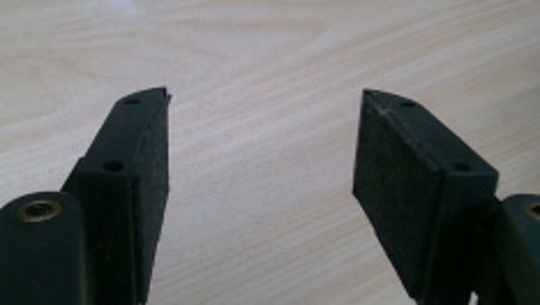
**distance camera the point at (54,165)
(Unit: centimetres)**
16.6

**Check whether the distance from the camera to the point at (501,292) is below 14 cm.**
yes

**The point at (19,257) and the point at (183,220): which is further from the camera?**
point at (183,220)

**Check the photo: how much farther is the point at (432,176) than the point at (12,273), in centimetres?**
2.2

